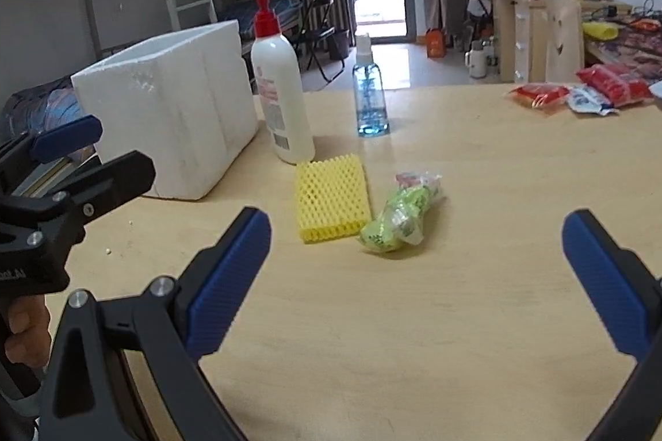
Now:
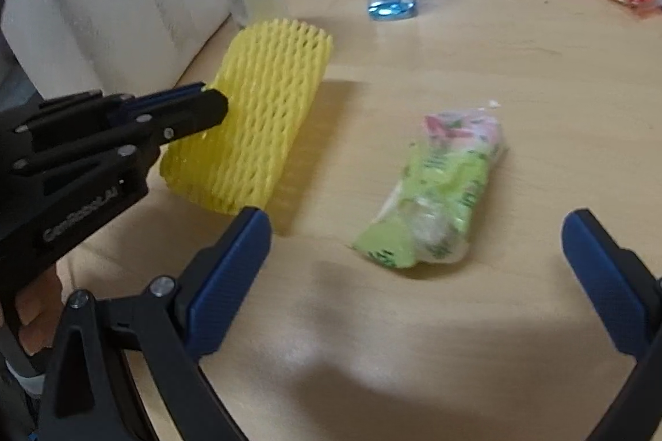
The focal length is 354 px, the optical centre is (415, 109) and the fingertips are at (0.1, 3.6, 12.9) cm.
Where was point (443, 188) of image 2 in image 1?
[405, 200]
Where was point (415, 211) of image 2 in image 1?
[391, 210]
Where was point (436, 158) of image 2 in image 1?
[401, 191]
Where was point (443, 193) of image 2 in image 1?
[405, 202]
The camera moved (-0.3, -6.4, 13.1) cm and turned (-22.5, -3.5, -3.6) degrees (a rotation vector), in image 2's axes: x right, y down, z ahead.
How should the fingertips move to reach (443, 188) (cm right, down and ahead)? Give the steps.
Same point in image 1: (405, 200)
Lens distortion: small
Corrected for the turn = (405, 200) rotated by (22.5, 3.5, 3.6) degrees = (426, 59)
Disparity in y = 59 - 188 = -129 px
Pixels from centre = 59 - 109 = -50 px
Depth = (focal length * move down - pixels from centre * move ahead) / disparity = (354 * (-6.4) - (-50) * 13.1) / (-129) = (-2265.6 - (-655)) / (-129) = -1610.6 / (-129) = 12.5 cm
Right of the camera = (x - centre x) * depth / focal length = (443 - 415) * 12.5 / 354 = 1.0 cm
Down from the camera = (y - centre y) * depth / focal length = (188 - 109) * 12.5 / 354 = 2.8 cm
Offset = (right, down, depth) - fingertips = (1.0, 2.8, 12.5) - (0.1, 3.6, 12.9) = (0.9, -0.8, -0.4) cm
Between the fingers? yes
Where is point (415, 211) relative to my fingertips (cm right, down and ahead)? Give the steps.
Same point in image 1: (391, 210)
Lens distortion: small
Corrected for the turn = (391, 210) rotated by (22.5, 3.5, 3.6) degrees = (412, 67)
Disparity in y = 67 - 211 = -144 px
Pixels from centre = 67 - 109 = -42 px
Depth = (focal length * move down - pixels from centre * move ahead) / disparity = (354 * (-6.4) - (-42) * 13.1) / (-144) = (-2265.6 - (-550.2)) / (-144) = -1715.4 / (-144) = 11.9 cm
Right of the camera = (x - centre x) * depth / focal length = (415 - 415) * 11.9 / 354 = 0.0 cm
Down from the camera = (y - centre y) * depth / focal length = (211 - 109) * 11.9 / 354 = 3.4 cm
Offset = (right, down, depth) - fingertips = (0.0, 3.4, 11.9) - (0.1, 3.6, 12.9) = (-0.1, -0.2, -1.0) cm
Between the fingers? yes
